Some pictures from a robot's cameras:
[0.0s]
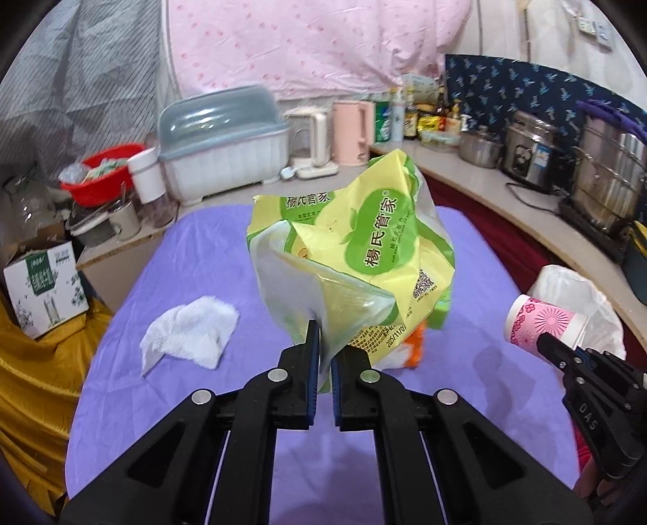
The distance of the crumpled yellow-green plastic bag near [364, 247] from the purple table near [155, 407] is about 29 cm.
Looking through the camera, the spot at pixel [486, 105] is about 84 cm away.
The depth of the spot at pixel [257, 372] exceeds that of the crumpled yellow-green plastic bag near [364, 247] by 12 cm.
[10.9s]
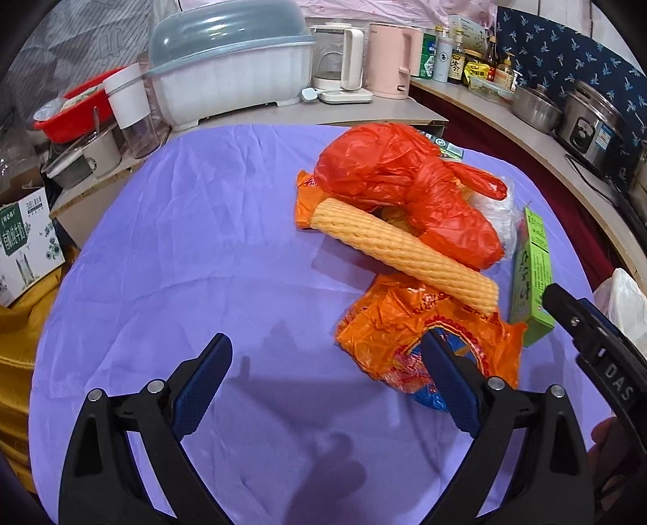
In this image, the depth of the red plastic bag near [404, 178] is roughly 16 cm.
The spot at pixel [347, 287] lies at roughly 19 cm from the camera.
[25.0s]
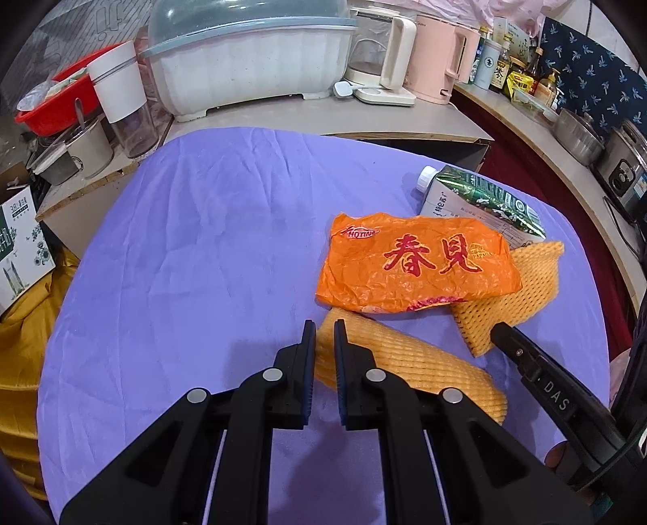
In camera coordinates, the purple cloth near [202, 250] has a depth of 18 cm.
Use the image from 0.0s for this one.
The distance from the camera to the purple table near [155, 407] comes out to 20 cm.
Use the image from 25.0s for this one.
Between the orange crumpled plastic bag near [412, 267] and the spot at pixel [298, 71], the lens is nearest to the orange crumpled plastic bag near [412, 267].
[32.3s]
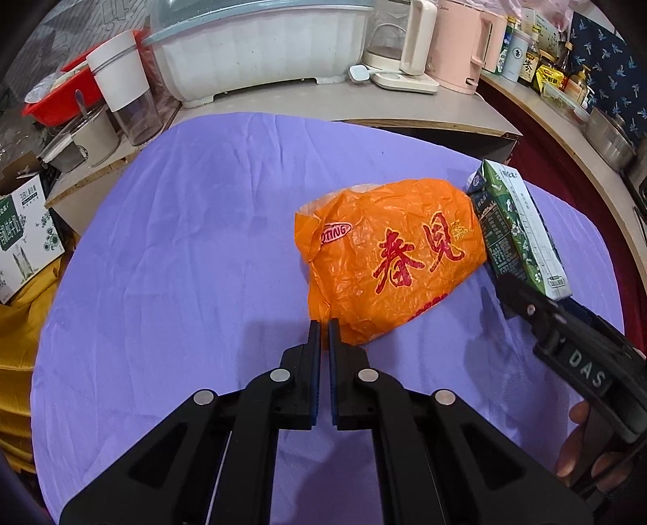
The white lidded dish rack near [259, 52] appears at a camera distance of 29 cm.
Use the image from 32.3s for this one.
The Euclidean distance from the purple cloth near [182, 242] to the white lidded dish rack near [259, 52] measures 35 cm.
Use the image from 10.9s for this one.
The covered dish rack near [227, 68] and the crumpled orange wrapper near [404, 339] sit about 57 cm from each other.
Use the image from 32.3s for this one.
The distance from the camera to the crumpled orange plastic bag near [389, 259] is 13 cm.
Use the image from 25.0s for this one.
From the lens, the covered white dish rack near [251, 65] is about 31 cm away.
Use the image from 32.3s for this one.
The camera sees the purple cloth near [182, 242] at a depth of 17 cm.
